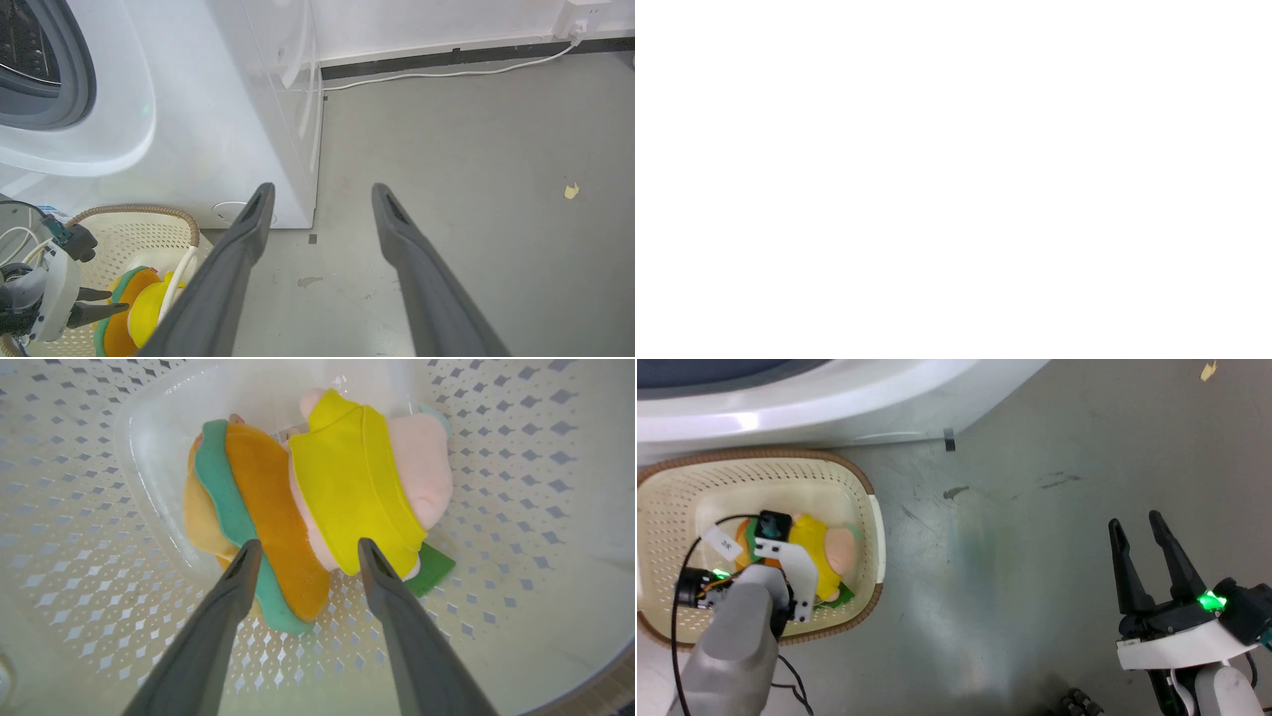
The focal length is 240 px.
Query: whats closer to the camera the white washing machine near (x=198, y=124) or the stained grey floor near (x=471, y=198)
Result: the white washing machine
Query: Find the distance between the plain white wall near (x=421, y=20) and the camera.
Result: 0.607m
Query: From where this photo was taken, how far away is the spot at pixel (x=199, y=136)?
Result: 0.298m
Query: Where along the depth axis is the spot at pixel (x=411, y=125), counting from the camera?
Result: 0.618m
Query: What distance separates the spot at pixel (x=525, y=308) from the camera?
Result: 0.380m
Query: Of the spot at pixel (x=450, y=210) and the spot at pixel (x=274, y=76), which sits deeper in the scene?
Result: the spot at pixel (x=450, y=210)
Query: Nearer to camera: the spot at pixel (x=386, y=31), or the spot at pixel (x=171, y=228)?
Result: the spot at pixel (x=171, y=228)
